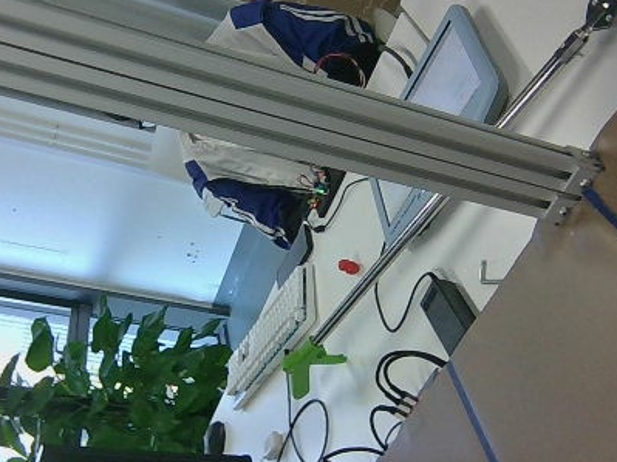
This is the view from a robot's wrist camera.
[INFO] the spot at pixel (381, 336) / the spot at pixel (559, 274) distance (centimetres): 51.6
[INFO] the spot at pixel (323, 379) distance from viewpoint (centimetres): 144.8
[INFO] which farther the spot at pixel (559, 274) vs the spot at pixel (407, 28): spot at pixel (407, 28)
[INFO] depth at the spot at pixel (381, 336) (centimetres): 118.6
[INFO] the spot at pixel (599, 421) z distance from camera (centimetres): 63.8
[INFO] the spot at pixel (583, 300) depth estimate (centimetres): 66.7
